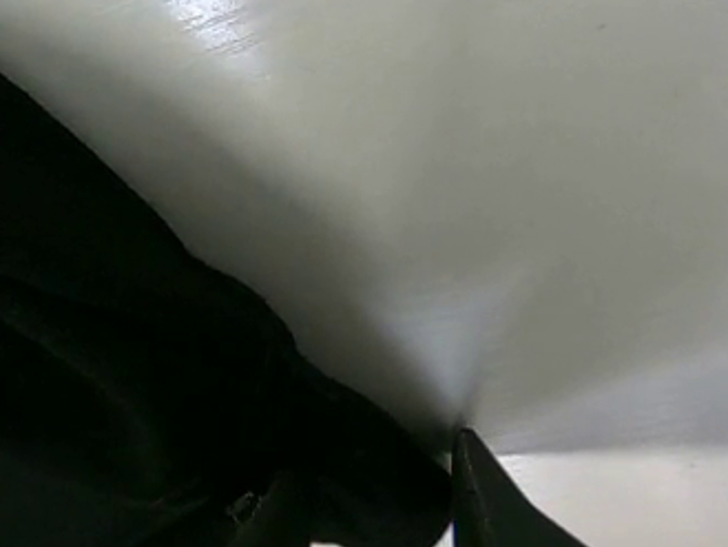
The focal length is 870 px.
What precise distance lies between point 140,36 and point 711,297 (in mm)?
78

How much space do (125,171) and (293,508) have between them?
57 mm

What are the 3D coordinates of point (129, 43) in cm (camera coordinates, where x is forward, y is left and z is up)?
(9.4, 2.4, 2.4)

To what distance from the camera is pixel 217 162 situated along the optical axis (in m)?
0.105

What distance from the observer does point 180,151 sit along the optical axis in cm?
10.4

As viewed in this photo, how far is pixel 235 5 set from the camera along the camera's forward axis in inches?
3.50

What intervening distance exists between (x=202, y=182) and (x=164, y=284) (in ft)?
0.043

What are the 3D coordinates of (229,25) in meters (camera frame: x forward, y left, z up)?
(0.091, 0.014, 0.025)

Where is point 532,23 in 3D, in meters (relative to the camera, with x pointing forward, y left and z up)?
(0.087, -0.017, 0.025)

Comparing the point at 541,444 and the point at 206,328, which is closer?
the point at 206,328

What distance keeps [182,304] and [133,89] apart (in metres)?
0.026

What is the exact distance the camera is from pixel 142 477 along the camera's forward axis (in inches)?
5.13

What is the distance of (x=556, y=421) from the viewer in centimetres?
14.1

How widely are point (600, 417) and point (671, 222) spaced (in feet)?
0.147

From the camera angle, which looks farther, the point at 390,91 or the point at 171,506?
the point at 171,506

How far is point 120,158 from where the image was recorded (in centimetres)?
10.6

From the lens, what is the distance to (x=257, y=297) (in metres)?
0.120

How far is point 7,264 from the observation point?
98 millimetres

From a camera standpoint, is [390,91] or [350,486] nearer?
[390,91]

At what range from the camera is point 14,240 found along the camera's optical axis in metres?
0.097

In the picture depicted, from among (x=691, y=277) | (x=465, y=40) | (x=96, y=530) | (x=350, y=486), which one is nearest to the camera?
(x=465, y=40)

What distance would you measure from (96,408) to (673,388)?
8.6 centimetres

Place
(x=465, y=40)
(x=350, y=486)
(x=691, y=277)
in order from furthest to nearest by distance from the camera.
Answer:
(x=350, y=486) → (x=691, y=277) → (x=465, y=40)
